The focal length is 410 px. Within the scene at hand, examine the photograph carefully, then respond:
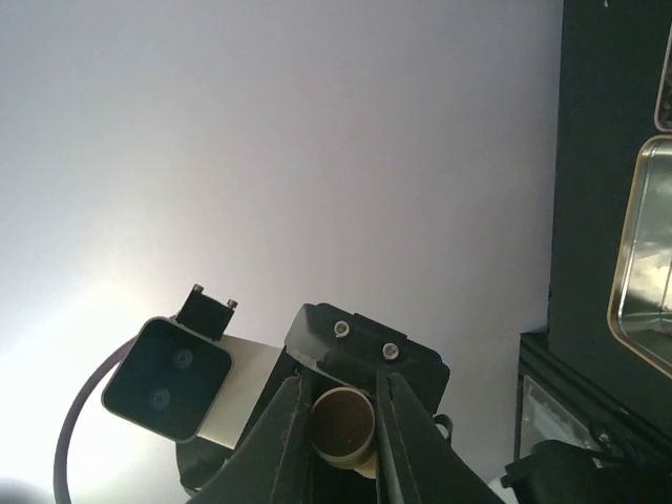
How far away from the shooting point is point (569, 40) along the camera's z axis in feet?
1.690

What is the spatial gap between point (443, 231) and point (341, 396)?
0.597 m

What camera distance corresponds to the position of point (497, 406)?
70.7 centimetres

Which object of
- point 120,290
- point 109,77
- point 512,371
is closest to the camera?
point 109,77

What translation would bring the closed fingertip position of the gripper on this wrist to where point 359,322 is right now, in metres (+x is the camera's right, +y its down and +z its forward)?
(0.009, -0.004, 0.078)

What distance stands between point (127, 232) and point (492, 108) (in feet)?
1.914

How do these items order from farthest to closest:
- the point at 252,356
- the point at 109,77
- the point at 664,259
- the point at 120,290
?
1. the point at 120,290
2. the point at 109,77
3. the point at 664,259
4. the point at 252,356

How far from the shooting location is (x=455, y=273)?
66.3 centimetres

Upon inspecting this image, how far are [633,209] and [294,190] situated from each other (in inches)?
16.82

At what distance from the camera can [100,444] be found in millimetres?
647

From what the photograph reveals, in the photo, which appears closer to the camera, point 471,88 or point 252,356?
point 252,356

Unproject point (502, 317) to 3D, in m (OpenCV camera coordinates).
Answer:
(0.282, 0.106, 0.677)

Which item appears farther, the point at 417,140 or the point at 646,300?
the point at 417,140

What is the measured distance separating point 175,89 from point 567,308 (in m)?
0.621

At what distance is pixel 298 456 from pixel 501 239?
65.6 centimetres

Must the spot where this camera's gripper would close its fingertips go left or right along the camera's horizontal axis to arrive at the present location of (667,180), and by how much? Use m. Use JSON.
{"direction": "right", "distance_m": 0.281}

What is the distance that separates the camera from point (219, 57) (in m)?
0.597

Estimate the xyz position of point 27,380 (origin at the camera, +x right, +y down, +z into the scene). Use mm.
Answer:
(-479, 201, 640)

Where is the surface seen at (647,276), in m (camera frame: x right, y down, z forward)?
(0.290, 0.022, 0.373)

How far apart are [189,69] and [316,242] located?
1.020 ft

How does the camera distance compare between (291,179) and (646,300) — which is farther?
(291,179)

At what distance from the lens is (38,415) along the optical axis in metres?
0.649

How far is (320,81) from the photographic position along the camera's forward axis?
609 mm

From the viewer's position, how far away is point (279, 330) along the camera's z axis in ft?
2.149

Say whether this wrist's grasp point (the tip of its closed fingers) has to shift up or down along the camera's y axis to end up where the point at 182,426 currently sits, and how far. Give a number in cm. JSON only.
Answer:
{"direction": "down", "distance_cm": 4.1}

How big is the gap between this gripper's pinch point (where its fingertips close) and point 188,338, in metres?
0.106

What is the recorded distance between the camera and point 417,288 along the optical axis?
2.182ft
